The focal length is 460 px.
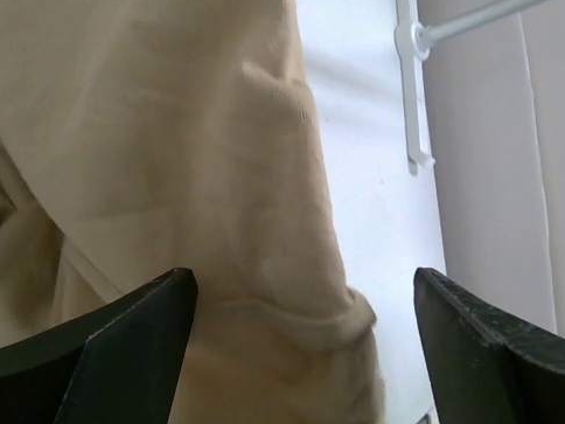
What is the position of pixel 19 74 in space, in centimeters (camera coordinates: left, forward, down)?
(9.8, 17.9, -5.1)

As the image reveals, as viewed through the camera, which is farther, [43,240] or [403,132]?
[403,132]

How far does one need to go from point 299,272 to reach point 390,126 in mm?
495

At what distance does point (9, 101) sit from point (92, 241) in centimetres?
6.4

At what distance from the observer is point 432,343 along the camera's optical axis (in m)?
0.12

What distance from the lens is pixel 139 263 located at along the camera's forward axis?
16.3 cm

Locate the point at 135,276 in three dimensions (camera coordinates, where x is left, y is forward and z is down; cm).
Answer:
(5.1, 16.3, 2.3)

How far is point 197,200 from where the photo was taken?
0.16m

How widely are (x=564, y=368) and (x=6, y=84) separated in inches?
7.81

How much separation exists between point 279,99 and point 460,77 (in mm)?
678

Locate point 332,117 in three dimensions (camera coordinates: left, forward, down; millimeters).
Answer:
(-54, 491, -101)

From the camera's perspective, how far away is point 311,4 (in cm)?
48.4

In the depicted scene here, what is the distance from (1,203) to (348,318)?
0.512ft

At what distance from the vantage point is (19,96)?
179 mm

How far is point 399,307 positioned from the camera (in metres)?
0.56

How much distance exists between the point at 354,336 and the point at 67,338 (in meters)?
0.09

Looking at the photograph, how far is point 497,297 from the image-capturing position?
2.291 ft

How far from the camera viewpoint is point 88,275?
17.8 cm

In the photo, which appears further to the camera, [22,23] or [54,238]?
[54,238]

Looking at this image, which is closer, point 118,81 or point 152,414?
point 152,414

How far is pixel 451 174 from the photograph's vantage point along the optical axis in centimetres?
74.1

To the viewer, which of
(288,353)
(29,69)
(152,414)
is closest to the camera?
(152,414)

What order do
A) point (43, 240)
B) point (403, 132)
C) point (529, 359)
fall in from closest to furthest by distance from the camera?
point (529, 359)
point (43, 240)
point (403, 132)
